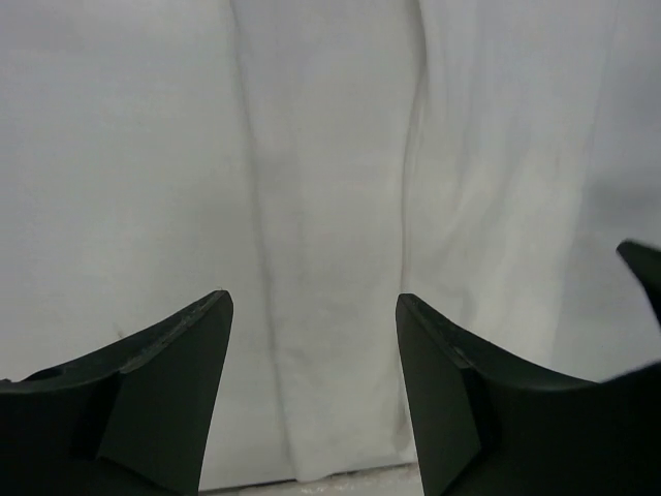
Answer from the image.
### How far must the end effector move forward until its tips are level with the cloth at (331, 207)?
It's 3.5 in.

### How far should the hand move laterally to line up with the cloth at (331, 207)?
Probably 0.3 in to the right.

